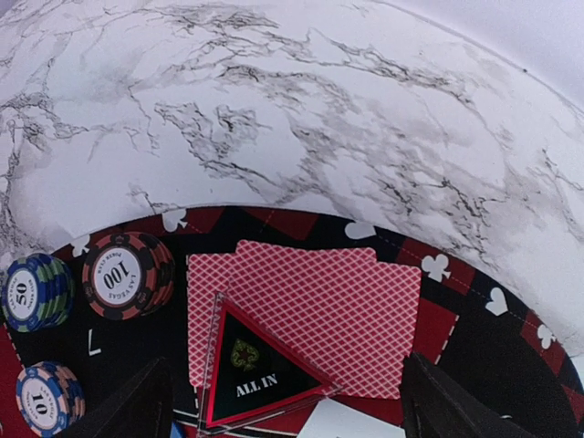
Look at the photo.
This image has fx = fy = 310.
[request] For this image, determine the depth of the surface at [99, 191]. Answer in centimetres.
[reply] 16.2 centimetres
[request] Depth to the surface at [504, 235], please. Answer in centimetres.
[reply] 14.5 centimetres
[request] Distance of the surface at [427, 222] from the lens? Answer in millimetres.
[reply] 149 millimetres
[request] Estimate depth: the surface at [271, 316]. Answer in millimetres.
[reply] 136 millimetres
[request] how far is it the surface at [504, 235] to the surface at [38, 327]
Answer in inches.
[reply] 9.9 inches
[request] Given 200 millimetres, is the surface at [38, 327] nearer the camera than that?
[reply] Yep
